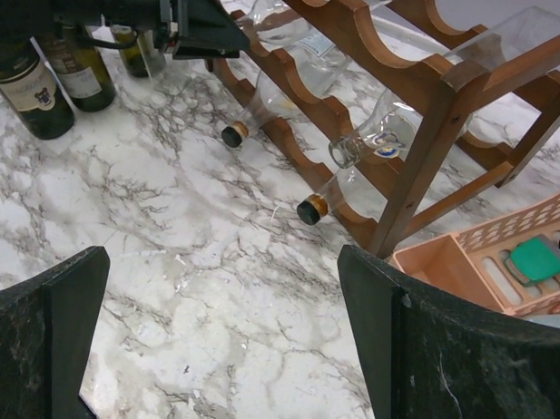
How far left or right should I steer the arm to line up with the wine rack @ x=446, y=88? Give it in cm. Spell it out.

Right thirteen centimetres

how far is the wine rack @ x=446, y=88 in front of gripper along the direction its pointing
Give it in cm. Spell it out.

Thirteen centimetres

